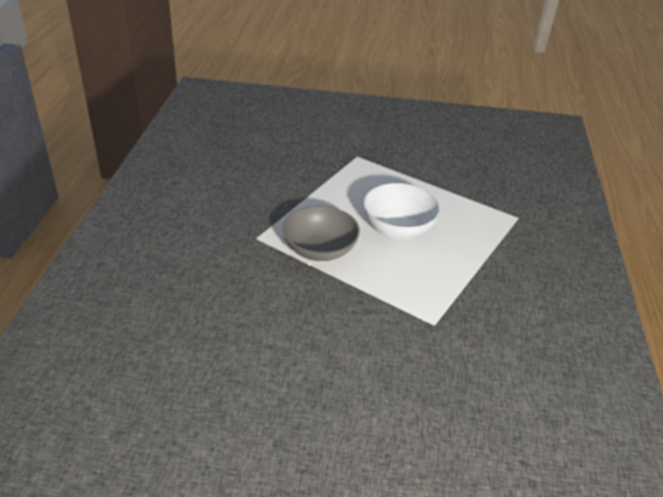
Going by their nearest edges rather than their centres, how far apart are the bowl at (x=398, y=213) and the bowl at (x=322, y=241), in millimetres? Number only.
21

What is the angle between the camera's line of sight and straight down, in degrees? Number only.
50

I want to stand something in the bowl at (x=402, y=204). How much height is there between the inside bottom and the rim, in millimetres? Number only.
46

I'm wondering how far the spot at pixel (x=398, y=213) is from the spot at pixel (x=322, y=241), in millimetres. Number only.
150

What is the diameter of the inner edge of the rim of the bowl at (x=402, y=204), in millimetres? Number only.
117

